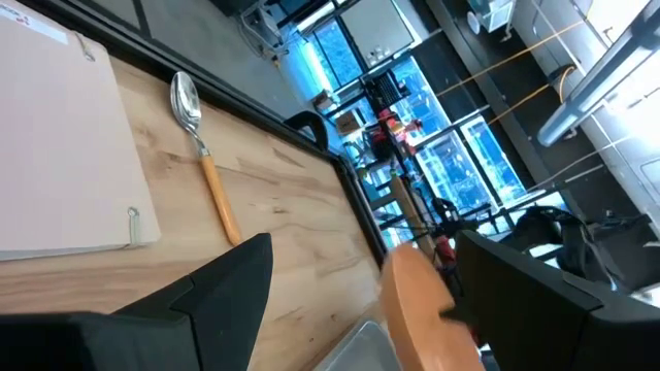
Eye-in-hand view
To set a sponge in the same half of the image as the orange handle, should the robot put it in the left or right half? left
If this photo were cut into a left photo and a right photo, which one, left or right, would the orange handle mostly be missing from? right
